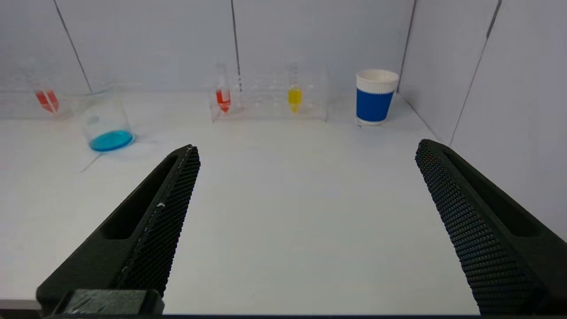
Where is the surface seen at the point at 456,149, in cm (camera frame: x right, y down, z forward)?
(27.4, -2.2, 46.0)

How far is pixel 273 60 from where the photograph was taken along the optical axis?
0.695 metres

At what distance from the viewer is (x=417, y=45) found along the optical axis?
608 millimetres

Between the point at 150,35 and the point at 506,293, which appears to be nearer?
the point at 506,293

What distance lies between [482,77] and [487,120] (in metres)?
0.062

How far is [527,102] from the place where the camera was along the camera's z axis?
0.320 m

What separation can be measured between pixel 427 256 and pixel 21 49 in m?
0.971

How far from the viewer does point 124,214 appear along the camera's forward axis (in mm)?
86

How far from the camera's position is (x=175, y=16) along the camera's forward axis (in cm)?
64.8

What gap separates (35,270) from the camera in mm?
301

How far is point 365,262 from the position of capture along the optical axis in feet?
1.001

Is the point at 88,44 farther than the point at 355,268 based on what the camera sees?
Yes

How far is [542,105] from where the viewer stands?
30.0 centimetres

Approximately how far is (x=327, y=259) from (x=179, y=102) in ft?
1.748

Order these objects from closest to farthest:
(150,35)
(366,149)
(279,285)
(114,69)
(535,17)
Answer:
(279,285) < (535,17) < (366,149) < (150,35) < (114,69)

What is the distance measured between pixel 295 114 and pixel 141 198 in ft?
1.682

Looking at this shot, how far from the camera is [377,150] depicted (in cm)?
48.9

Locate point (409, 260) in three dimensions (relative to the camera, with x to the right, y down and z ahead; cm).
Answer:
(13.2, 10.3, 30.6)

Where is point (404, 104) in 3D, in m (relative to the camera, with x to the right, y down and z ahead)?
(0.267, -0.132, 0.647)

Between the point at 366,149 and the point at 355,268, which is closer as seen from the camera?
the point at 355,268

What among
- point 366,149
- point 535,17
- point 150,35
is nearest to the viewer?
point 535,17

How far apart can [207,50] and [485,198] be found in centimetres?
70.4

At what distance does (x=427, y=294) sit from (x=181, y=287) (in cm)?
23.8
